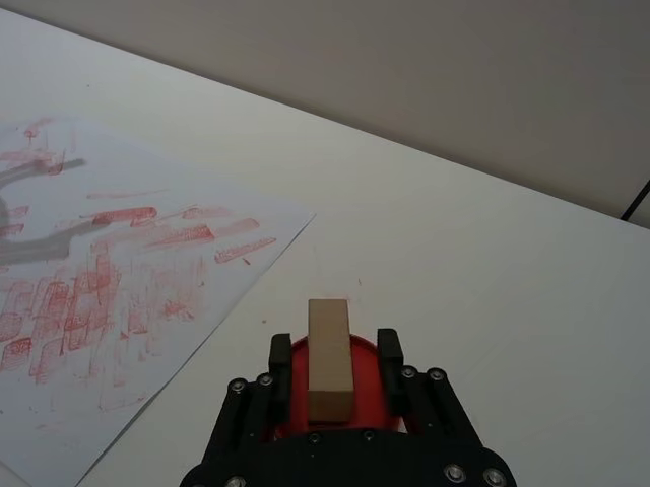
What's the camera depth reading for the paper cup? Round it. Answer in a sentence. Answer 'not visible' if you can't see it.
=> not visible
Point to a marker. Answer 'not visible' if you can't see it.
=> not visible
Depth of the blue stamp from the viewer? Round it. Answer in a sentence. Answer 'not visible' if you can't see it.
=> not visible
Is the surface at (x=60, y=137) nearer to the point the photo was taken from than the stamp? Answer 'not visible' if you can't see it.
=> No
